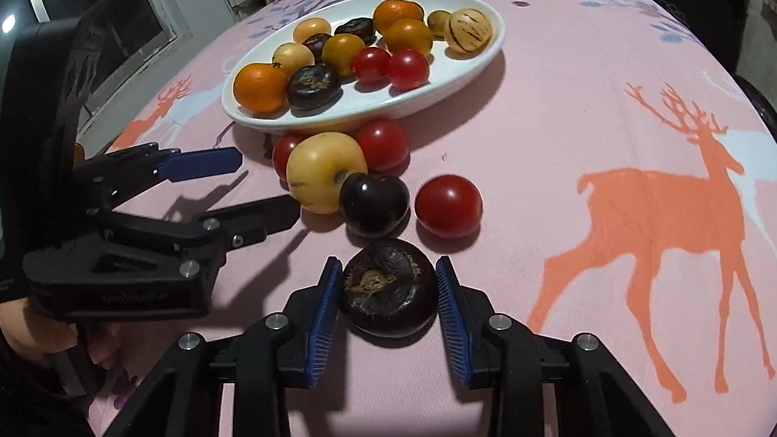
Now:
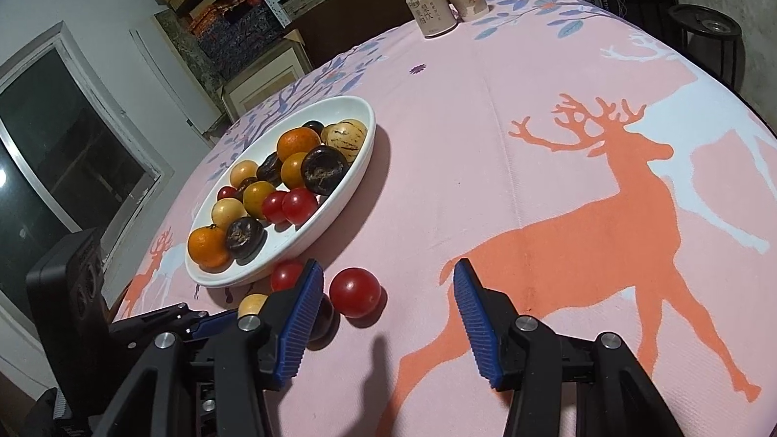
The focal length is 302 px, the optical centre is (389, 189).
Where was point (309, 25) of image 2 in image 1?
out of view
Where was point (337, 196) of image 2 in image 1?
[474, 69]
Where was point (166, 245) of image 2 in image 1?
[181, 93]
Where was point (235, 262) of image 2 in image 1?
[289, 113]
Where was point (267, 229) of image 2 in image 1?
[344, 87]
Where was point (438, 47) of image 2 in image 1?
out of view
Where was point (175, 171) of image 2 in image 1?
[194, 35]
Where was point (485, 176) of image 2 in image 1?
[607, 115]
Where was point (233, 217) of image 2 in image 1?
[302, 63]
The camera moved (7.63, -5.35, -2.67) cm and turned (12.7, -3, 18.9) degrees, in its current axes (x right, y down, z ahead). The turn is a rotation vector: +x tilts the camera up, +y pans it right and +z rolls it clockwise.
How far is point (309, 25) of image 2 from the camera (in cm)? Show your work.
Same point in image 1: out of view, so can't triangulate
Depth ≈ 126.7 cm
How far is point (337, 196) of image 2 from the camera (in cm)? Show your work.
Same point in image 1: (474, 69)
Lens distortion: too large to triangulate
Depth ≈ 20.4 cm
